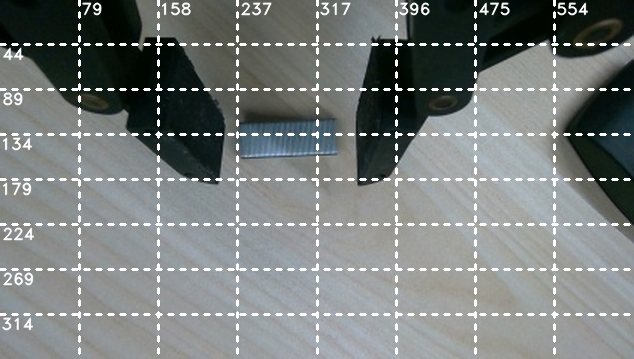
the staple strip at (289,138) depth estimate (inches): 4.5
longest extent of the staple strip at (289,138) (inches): 1.3
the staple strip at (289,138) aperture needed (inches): 0.5
